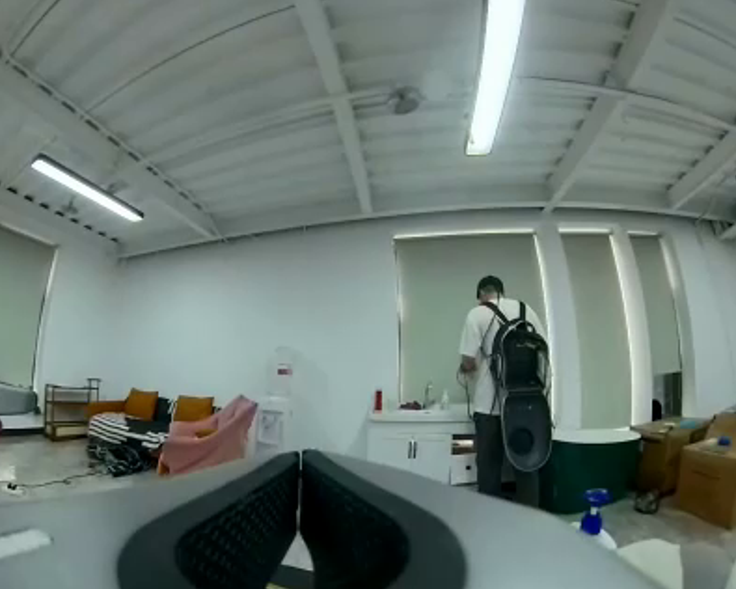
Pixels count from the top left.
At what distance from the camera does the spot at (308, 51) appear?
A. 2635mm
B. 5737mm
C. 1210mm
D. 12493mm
C
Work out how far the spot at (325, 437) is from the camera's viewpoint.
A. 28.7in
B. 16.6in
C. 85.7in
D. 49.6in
C
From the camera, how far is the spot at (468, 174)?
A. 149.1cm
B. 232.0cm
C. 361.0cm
B
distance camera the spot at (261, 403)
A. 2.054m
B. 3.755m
A
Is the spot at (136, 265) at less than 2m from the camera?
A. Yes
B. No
B
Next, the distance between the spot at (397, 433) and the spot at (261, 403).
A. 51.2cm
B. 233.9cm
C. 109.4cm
C
